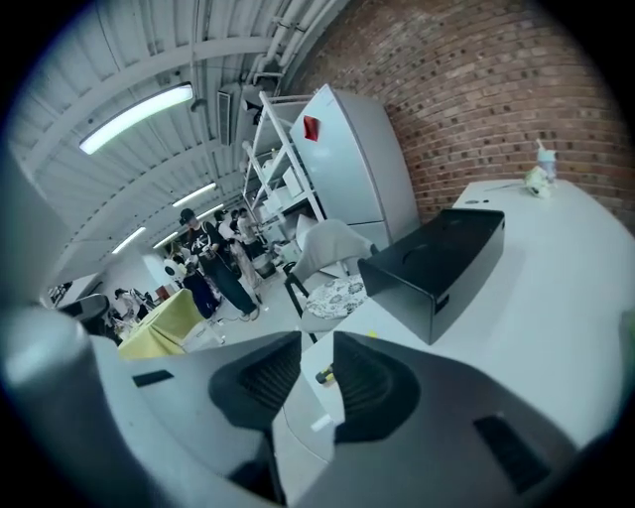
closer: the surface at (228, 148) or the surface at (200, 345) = The surface at (200, 345)
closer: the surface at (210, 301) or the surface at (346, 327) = The surface at (346, 327)
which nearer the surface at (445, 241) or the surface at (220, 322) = The surface at (445, 241)
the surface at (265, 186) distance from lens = 1.86m
